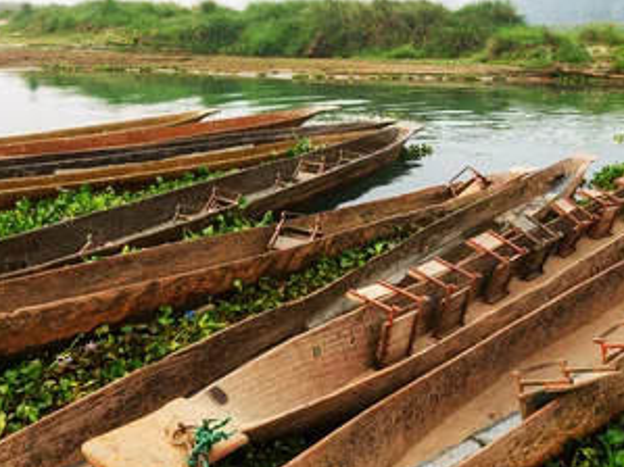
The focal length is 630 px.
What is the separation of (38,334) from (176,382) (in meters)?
1.65

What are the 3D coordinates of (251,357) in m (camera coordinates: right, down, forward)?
(-0.50, 1.04, 5.34)

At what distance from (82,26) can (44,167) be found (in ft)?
151

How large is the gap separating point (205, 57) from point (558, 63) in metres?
22.9

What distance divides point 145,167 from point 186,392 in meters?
7.07

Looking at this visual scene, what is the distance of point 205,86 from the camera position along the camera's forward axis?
30426mm

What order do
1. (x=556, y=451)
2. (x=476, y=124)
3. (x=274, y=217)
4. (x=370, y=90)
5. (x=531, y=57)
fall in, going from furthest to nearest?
(x=531, y=57), (x=370, y=90), (x=476, y=124), (x=274, y=217), (x=556, y=451)

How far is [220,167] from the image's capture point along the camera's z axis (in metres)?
11.9

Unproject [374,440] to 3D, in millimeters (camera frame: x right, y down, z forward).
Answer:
(428, 1401, 4256)

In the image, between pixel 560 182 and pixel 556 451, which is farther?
pixel 560 182

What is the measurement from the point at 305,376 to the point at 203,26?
142 ft

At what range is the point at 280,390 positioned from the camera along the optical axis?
190 inches

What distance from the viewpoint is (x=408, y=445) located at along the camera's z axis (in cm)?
462

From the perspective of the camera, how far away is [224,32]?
45354mm

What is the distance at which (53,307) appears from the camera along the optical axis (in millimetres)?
5587

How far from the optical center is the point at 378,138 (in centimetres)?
1428

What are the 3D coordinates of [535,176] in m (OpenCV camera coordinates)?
(3.72, -0.96, 10.33)

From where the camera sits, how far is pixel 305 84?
30830 millimetres

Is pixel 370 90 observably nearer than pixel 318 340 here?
No

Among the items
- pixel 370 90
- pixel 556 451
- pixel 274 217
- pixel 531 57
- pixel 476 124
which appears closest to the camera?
pixel 556 451

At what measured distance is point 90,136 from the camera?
1311 centimetres

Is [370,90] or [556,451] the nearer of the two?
[556,451]

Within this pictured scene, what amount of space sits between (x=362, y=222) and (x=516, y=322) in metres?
3.99
